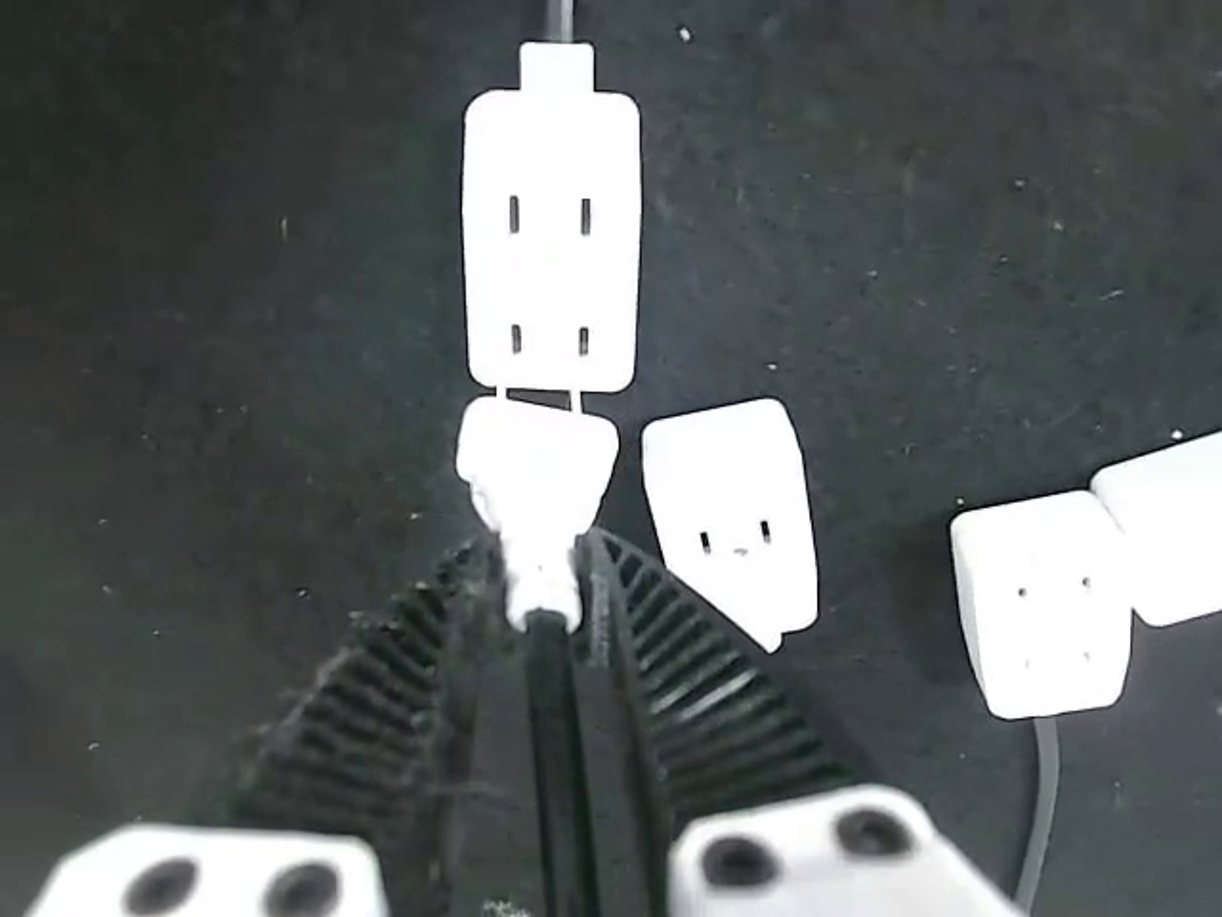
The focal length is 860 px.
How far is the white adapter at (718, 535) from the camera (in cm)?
16.9
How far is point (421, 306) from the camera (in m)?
0.172
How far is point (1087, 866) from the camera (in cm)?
24.1
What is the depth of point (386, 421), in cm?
18.4
